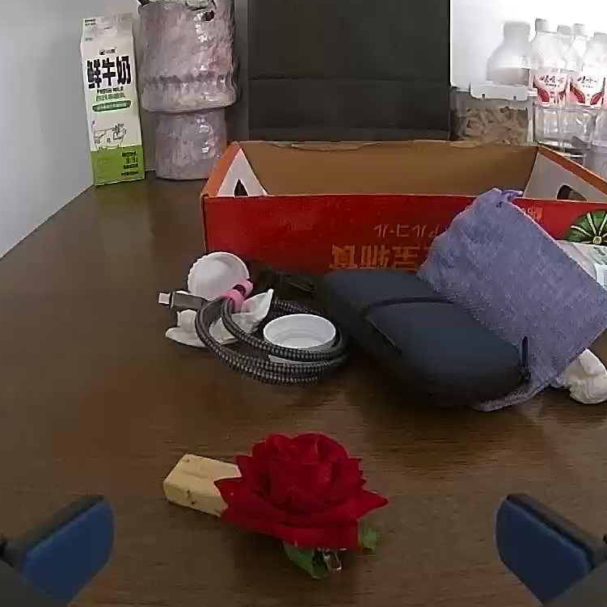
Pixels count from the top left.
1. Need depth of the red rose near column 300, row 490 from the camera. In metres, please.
about 0.212 m
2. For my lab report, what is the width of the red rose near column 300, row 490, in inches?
about 2.1 in
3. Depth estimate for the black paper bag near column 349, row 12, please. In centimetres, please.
about 66.2 cm
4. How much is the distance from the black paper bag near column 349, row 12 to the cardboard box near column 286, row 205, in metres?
about 0.419 m
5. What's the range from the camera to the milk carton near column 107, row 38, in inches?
about 27.1 in
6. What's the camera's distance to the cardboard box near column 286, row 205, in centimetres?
about 40.0 cm
